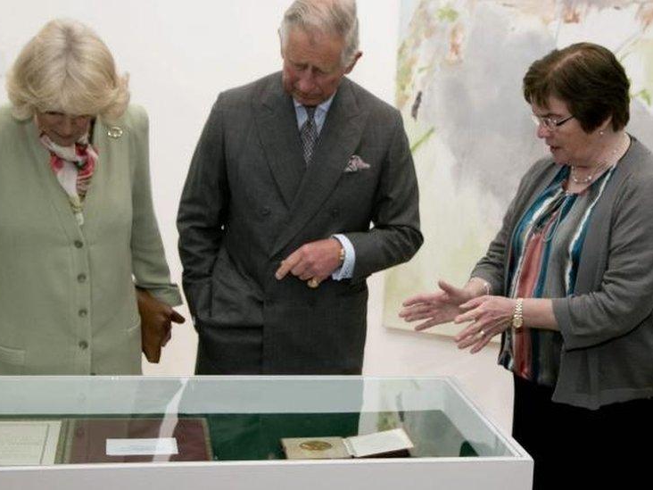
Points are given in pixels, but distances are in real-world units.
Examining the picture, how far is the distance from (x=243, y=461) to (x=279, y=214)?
117cm

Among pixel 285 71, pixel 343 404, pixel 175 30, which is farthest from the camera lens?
pixel 175 30

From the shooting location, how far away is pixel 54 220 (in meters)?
2.70

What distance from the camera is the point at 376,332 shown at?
4.96 m

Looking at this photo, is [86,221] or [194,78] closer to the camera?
[86,221]

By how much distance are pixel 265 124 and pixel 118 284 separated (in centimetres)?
60

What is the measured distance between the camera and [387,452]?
2.11 metres

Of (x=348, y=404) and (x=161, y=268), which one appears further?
(x=161, y=268)

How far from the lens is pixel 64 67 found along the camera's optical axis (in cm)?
254

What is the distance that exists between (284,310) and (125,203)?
54 cm

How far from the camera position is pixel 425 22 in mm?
4592

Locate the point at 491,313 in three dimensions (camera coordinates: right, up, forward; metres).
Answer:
(0.41, -0.17, 2.77)

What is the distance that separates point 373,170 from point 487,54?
162cm

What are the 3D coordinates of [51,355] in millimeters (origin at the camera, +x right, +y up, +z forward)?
(-690, -277, 2755)

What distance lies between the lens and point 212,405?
2.34 metres

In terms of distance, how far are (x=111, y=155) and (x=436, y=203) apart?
82.7 inches

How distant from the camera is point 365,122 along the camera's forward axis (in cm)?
306

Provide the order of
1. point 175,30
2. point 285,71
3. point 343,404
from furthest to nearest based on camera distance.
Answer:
1. point 175,30
2. point 285,71
3. point 343,404

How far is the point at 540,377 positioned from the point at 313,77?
3.23ft

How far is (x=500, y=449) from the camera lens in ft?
6.90

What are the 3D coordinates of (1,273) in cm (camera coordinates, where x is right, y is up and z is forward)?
(-81, -7, 273)

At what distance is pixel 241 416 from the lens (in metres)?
2.28
